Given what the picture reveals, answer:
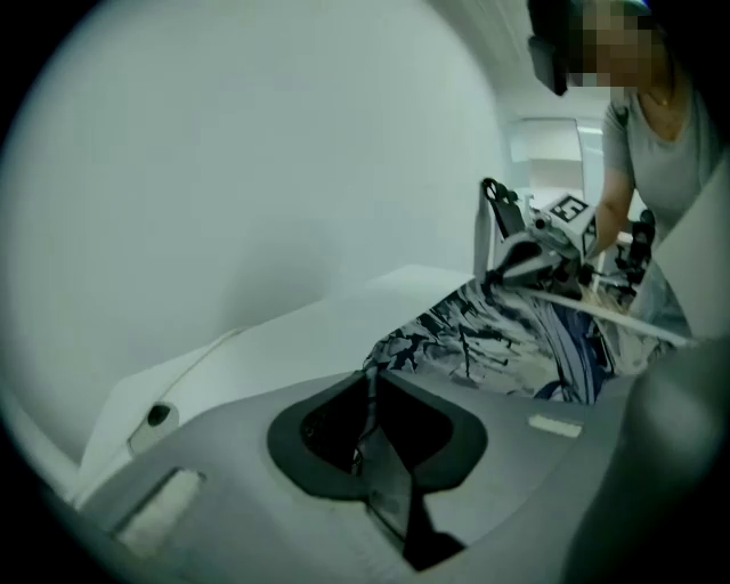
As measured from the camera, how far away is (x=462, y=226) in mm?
773

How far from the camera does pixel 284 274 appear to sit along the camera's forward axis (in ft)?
0.89

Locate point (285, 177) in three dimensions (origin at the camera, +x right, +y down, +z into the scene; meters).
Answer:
(-0.138, -0.188, 0.239)

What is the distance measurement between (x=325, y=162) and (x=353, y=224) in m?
0.13

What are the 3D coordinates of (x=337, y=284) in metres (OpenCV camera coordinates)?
(-0.066, -0.012, 0.347)

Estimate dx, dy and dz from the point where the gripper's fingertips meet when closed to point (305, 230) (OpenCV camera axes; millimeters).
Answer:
(-120, -158, 172)

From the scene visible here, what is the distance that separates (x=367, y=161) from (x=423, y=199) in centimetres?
25.1

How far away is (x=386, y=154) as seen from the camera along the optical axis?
374mm

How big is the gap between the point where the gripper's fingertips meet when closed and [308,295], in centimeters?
23.6

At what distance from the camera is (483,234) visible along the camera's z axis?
1.08 metres

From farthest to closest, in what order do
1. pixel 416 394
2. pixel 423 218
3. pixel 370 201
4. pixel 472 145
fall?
pixel 472 145
pixel 423 218
pixel 370 201
pixel 416 394

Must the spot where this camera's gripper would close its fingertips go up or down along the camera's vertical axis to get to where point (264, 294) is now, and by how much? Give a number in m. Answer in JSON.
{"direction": "up", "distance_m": 0.046}

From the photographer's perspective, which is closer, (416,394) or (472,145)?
(416,394)

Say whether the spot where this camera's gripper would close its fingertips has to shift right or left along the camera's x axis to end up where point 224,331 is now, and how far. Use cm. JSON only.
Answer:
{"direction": "left", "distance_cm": 23.1}

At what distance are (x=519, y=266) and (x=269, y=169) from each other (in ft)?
1.38

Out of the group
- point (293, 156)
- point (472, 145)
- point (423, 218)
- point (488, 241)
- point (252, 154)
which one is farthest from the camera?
point (488, 241)

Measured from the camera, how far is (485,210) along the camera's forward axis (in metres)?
1.04

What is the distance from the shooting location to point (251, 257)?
232mm

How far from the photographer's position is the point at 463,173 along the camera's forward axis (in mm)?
723

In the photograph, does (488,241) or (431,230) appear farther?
(488,241)

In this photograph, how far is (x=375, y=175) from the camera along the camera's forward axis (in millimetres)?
365

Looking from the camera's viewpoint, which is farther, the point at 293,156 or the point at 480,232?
the point at 480,232

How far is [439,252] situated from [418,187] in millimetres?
263

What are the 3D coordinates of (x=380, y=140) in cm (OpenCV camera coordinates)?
(2.8, -37.6, 35.2)

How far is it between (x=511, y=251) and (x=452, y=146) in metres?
0.73

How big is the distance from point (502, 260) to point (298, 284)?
345mm

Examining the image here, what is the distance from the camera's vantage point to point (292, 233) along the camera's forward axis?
0.879 ft
